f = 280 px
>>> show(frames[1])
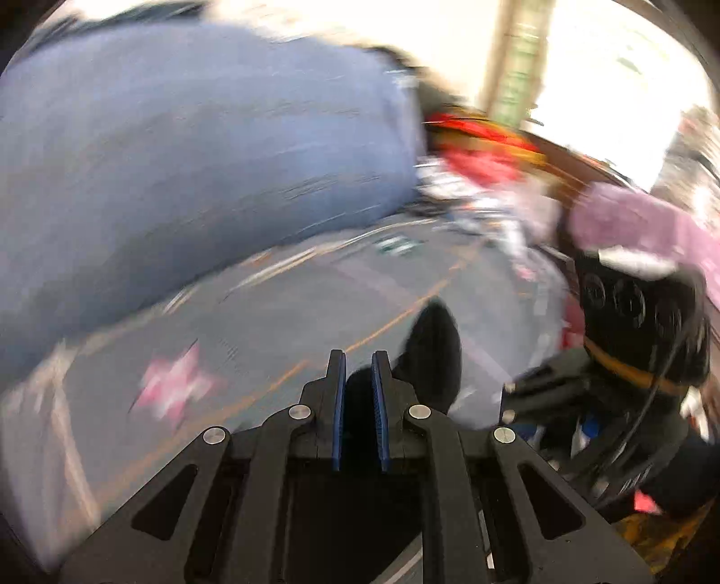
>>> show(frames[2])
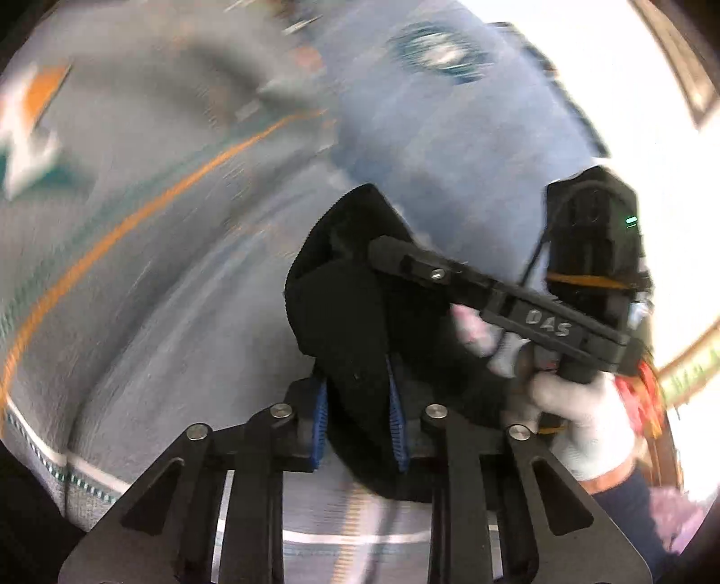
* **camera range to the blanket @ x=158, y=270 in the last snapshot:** 0.123 m
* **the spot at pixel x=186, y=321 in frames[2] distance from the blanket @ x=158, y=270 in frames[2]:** 0.038 m
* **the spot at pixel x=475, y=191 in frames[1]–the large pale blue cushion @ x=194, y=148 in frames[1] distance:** 0.703 m
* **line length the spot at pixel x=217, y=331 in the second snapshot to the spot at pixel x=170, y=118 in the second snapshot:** 0.135 m
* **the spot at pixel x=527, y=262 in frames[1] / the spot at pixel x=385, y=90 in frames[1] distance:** 0.580 m
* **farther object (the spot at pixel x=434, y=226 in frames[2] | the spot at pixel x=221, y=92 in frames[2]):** The spot at pixel x=434, y=226 in frames[2]
